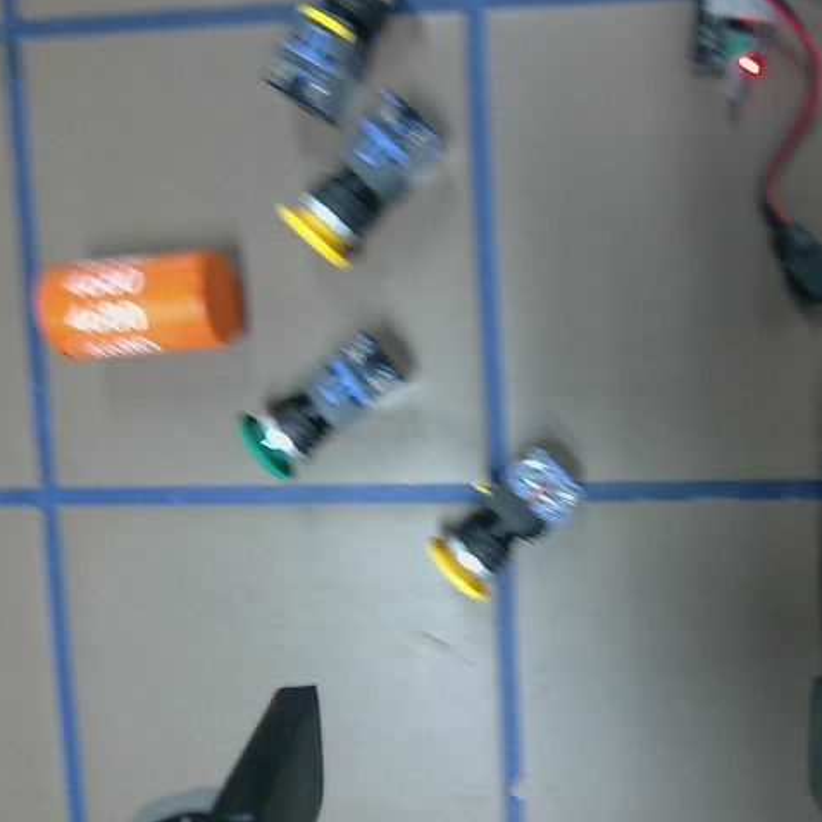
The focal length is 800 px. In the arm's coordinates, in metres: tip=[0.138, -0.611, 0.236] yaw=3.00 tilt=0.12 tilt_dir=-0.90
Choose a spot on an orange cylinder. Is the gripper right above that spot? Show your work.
Orange cylinder: pixel (133, 305)
Spot straight below the gripper: (565, 515)
Offset right in the image ≈ -0.203 m
Offset up in the image ≈ 0.105 m
Image right, in the arm's axes = (cos(yaw), sin(yaw)) = (cos(3.00), sin(3.00)) = (-0.990, 0.141)
Image up, in the arm's axes = (-sin(yaw), cos(yaw)) = (-0.141, -0.990)
Move = offset right × image right + offset up × image up = -0.203 × (-0.990, 0.141) + 0.105 × (-0.141, -0.990) = (0.186, -0.133) m
Goal = tip + move = (0.138, -0.611) + (0.186, -0.133) = (0.324, -0.744) m
Length of the move = √(0.186² + (-0.133)²) = 0.229 m
Lined up (within 0.02 m)? 0.229 ≥ 0.02, so no
